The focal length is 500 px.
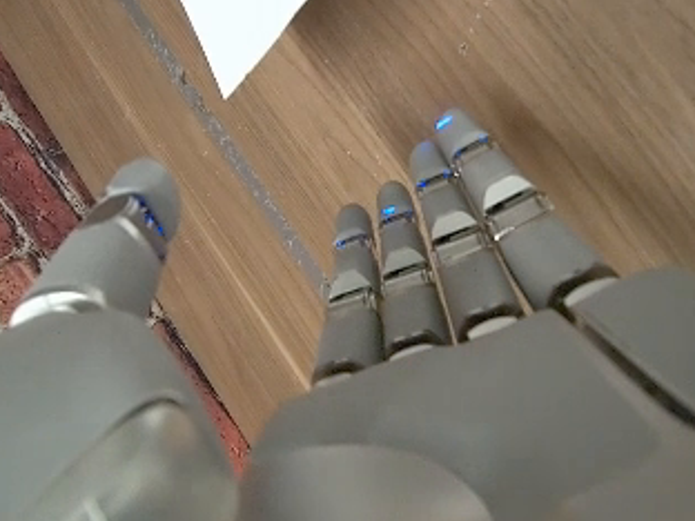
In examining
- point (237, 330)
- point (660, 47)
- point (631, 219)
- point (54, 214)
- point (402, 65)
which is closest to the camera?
point (660, 47)

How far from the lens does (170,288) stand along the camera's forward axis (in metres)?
0.552

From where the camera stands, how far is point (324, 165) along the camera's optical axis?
13.28 inches

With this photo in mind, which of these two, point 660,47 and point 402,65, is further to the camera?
point 402,65

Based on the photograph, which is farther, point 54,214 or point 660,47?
point 54,214

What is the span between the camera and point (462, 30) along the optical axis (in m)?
0.243

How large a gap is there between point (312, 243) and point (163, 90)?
0.188m

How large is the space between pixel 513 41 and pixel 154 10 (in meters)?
0.296

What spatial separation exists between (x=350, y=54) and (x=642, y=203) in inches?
6.75

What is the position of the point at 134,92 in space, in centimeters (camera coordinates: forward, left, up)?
(45.1, 19.9, 14.5)

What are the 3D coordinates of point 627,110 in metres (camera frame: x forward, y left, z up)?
(0.213, -0.121, 0.060)

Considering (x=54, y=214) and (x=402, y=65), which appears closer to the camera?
(x=402, y=65)

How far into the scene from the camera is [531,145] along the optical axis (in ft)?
0.803

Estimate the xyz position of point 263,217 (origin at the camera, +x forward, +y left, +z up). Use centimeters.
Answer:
(40.1, 6.8, 3.3)

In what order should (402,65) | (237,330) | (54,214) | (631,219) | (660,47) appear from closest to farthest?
(660,47)
(631,219)
(402,65)
(237,330)
(54,214)

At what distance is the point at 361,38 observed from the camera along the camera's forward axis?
280mm

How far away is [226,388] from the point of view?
56.4 cm

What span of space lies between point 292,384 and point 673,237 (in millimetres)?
339

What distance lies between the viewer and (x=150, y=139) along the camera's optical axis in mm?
465

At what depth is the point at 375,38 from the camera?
27.5cm

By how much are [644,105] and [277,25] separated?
158mm

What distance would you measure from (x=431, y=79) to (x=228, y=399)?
0.425 meters

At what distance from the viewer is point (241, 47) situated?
8.36 inches
